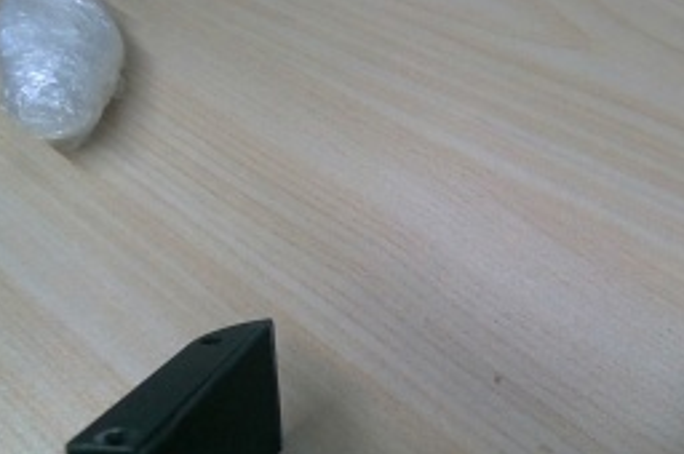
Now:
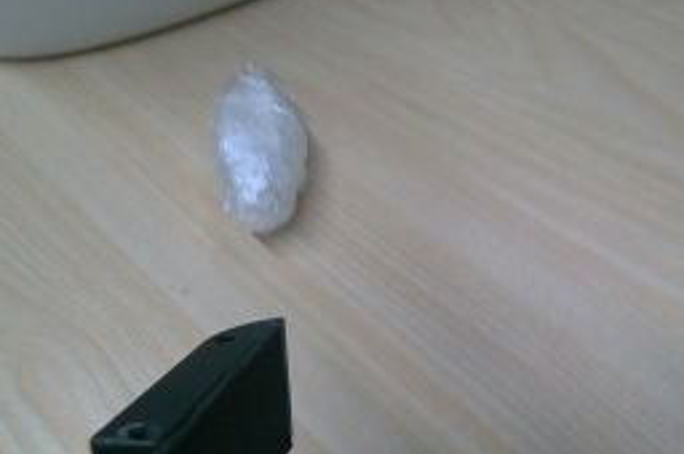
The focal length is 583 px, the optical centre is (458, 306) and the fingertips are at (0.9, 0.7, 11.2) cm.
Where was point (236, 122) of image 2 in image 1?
[19, 10]
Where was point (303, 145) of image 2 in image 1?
[116, 46]
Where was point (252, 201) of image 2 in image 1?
[34, 98]
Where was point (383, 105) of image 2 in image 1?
[221, 8]
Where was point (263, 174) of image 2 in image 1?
[51, 69]
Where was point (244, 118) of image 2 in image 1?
[31, 7]
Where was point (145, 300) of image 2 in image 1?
out of view
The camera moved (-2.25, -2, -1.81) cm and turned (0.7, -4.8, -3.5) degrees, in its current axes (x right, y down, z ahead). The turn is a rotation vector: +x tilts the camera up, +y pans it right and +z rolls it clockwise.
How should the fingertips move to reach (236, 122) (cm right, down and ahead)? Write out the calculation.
Same point in image 1: (19, 10)
Lens distortion: small
Without the rotation = (19, 10) rotated by (-0.7, 4.8, 3.5) degrees = (111, 12)
Shift in x = 111 − 236 = -125 px
Pixels from centre = 111 − 458 = -347 px
Depth = (focal length × move right − pixels from centre × move ahead) ÷ shift = (583 × (-2.25) − (-347) × (-1.81)) ÷ (-125) = (-1311.75 − 628.07) ÷ (-125) = -1939.82 ÷ (-125) = 15.5 cm
Right of the camera = (x − centre x) × depth ÷ focal length = (236 − 458) × 15.5 ÷ 583 = -5.9 cm
Down from the camera = (y − centre y) × depth ÷ focal length = (122 − 306) × 15.5 ÷ 583 = -4.9 cm
Offset = (right, down, depth) − fingertips = (-5.9, -4.9, 15.5) − (0.9, 0.7, 11.2) = (-6.8, -5.6, 4.3) cm
Would the fingertips close on that exact spot? no
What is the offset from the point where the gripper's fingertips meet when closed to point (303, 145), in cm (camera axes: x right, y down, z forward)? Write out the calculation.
Same point in image 1: (116, 46)
Lens distortion: small
Without the rotation = (116, 46) rotated by (-0.7, 4.8, 3.5) degrees = (195, 47)
Shift in x = 195 − 303 = -108 px
Pixels from centre = 195 − 458 = -263 px
Depth = (focal length × move right − pixels from centre × move ahead) ÷ shift = (583 × (-2.25) − (-263) × (-1.81)) ÷ (-108) = (-1311.75 − 476.03) ÷ (-108) = -1787.78 ÷ (-108) = 16.6 cm
Right of the camera = (x − centre x) × depth ÷ focal length = (303 − 458) × 16.6 ÷ 583 = -4.4 cm
Down from the camera = (y − centre y) × depth ÷ focal length = (145 − 306) × 16.6 ÷ 583 = -4.6 cm
Offset = (right, down, depth) − fingertips = (-4.4, -4.6, 16.6) − (0.9, 0.7, 11.2) = (-5.3, -5.3, 5.4) cm
Would the fingertips close on that exact spot? no
